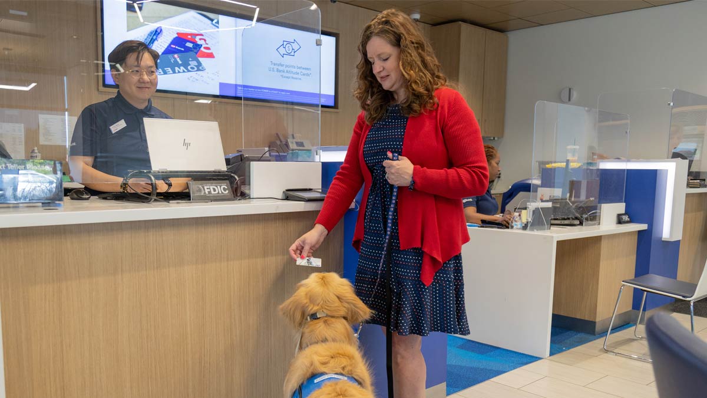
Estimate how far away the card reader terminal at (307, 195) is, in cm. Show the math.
Endpoints: (283, 194), (325, 194)
Physical size ≈ 16.4 cm
Size in pixels = 325 − 283 = 42 px
Focal length ≈ 540 px
Depth = focal length × physical size / size in pixels = 540 × 16.4 / 42 = 210.9 cm
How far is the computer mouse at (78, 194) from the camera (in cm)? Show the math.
Endpoints: (68, 194), (90, 194)
Physical size ≈ 8.1 cm
Size in pixels = 90 − 68 = 22 px
Depth = focal length × physical size / size in pixels = 540 × 8.1 / 22 = 198.8 cm
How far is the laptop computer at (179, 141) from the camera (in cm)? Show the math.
Endpoints: (147, 144), (222, 144)
Physical size ≈ 29.1 cm
Size in pixels = 222 − 147 = 75 px
Depth = focal length × physical size / size in pixels = 540 × 29.1 / 75 = 209.5 cm
